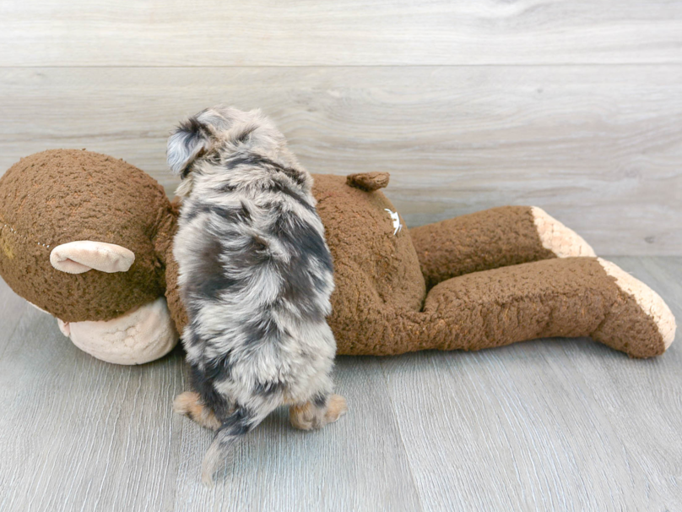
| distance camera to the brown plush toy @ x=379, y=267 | 26.5 inches. |
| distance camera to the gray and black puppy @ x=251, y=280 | 21.9 inches. |
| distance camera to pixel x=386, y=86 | 30.4 inches. |
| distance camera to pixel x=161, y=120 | 30.6 inches. |
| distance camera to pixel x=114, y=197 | 25.0 inches. |
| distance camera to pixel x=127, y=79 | 29.8 inches. |
